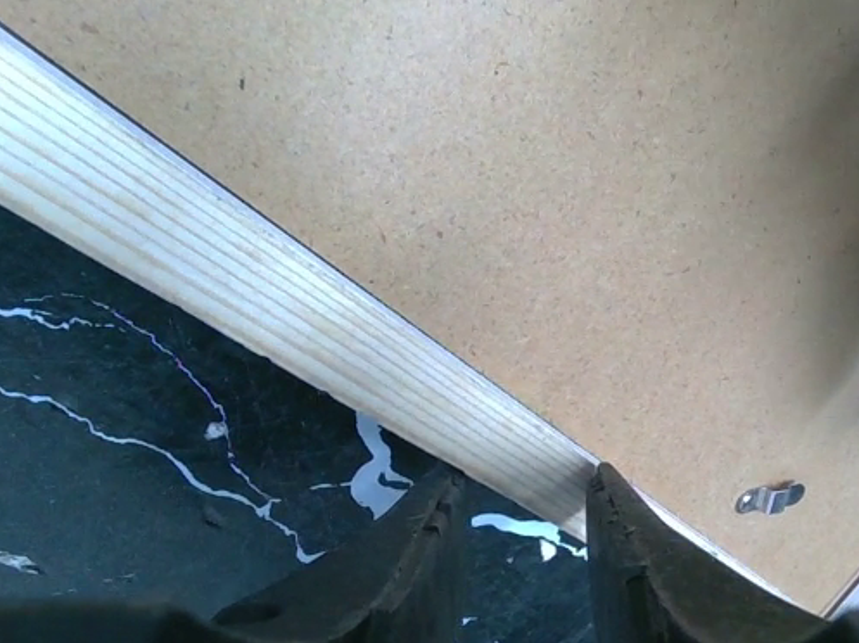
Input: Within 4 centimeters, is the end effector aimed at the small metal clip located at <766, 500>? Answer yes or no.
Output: No.
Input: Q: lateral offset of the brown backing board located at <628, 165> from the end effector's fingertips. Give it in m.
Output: right 0.019
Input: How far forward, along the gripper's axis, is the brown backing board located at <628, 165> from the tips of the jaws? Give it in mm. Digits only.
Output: 32
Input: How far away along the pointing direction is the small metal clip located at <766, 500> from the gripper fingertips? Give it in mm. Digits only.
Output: 24
